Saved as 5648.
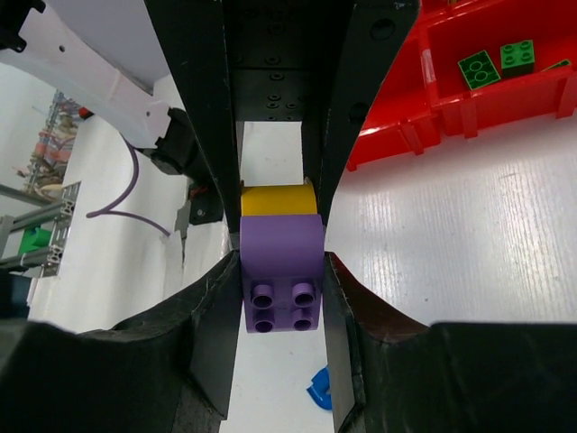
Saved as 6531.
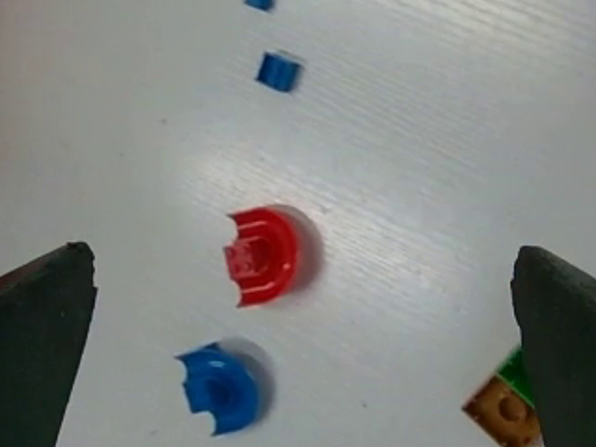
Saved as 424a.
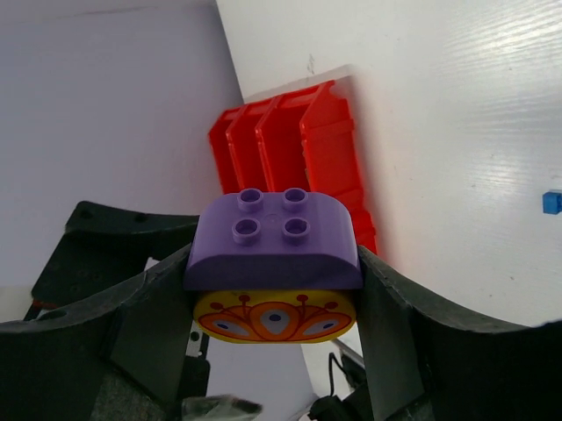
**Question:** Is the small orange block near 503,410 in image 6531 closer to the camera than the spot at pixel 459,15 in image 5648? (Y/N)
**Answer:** Y

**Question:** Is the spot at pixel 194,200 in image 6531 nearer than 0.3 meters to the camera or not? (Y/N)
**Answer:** N

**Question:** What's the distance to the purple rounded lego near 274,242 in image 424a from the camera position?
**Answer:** ~0.115 meters

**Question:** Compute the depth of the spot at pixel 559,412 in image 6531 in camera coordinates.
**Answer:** ~0.120 meters

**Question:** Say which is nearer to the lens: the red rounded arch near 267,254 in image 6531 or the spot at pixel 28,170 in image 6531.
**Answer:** The red rounded arch near 267,254 in image 6531

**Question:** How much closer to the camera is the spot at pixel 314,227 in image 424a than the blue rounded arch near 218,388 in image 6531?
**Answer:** 0.273 meters

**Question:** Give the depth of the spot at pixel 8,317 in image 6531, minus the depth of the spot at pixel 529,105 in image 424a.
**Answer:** -0.146 meters

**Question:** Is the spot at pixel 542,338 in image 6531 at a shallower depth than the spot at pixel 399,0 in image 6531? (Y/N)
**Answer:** Y

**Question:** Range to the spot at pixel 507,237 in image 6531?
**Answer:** ~0.323 meters

